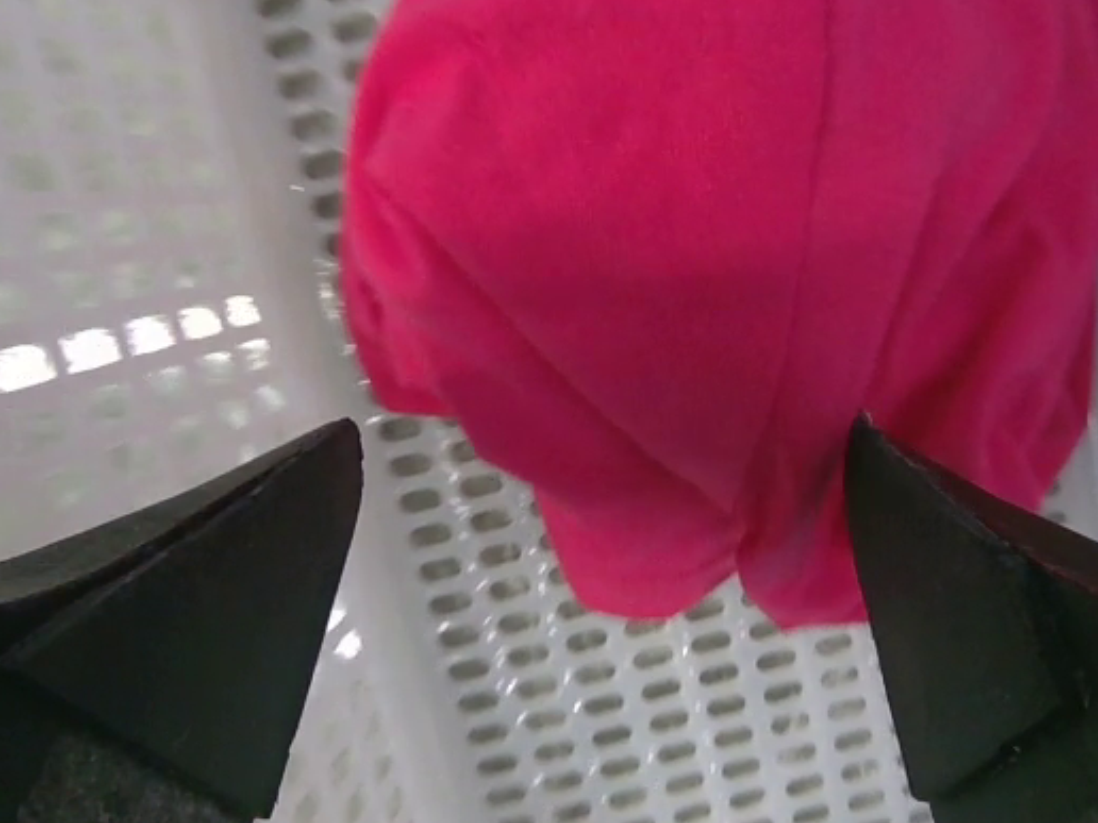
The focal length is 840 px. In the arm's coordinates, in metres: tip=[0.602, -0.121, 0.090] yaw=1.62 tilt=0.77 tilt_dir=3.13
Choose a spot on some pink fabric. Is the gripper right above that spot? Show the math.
Pink fabric: pixel (735, 137)
Where the gripper would land: (597, 444)
Error right in the picture ~ 0.022 m
Error up in the picture ~ 0.052 m
Picture right, in the arm's axes = (cos(yaw), sin(yaw)) = (cos(1.62), sin(1.62)) = (-0.049, 0.999)
Picture up, in the arm's axes = (-sin(yaw), cos(yaw)) = (-0.999, -0.049)
Move = error right * picture right + error up * picture up = 0.022 * (-0.049, 0.999) + 0.052 * (-0.999, -0.049) = (-0.053, 0.019) m
Goal = tip + move = (0.602, -0.121) + (-0.053, 0.019) = (0.549, -0.102) m
Distance to move = sqrt((-0.053)**2 + 0.019**2) = 0.056 m
Lined up (within 0.02 m)? 0.056 >= 0.02, so no
